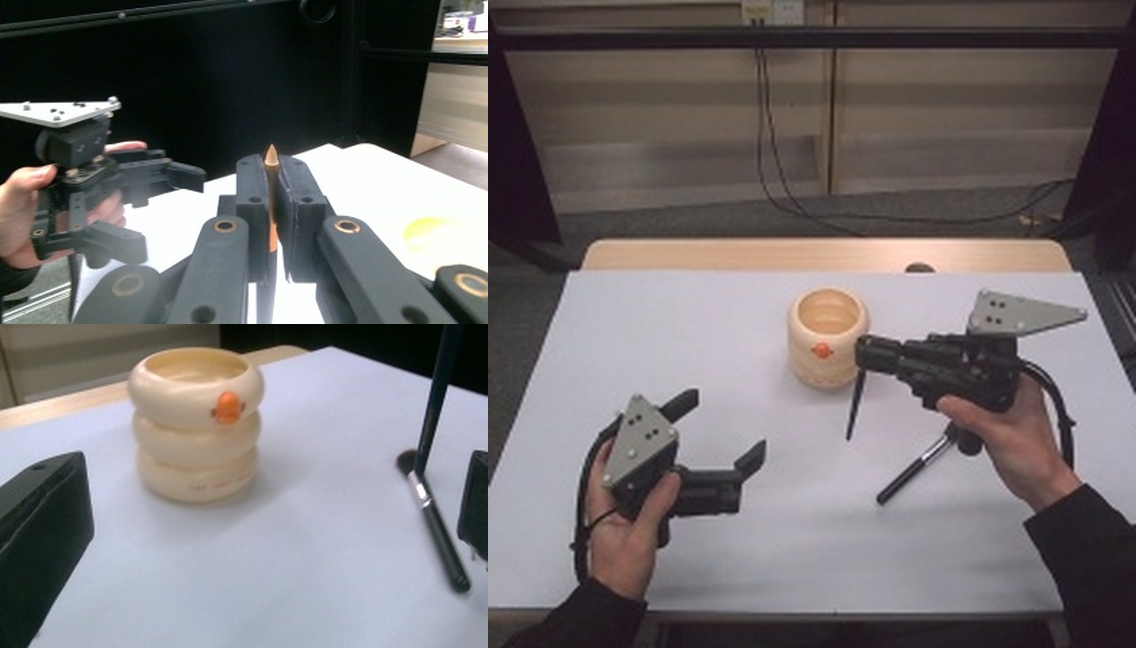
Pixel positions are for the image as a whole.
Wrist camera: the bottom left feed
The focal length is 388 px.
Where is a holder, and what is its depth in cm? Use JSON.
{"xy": [196, 421], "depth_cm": 25.8}
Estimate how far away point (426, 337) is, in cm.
102.1
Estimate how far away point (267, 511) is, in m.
0.30
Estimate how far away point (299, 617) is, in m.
0.22
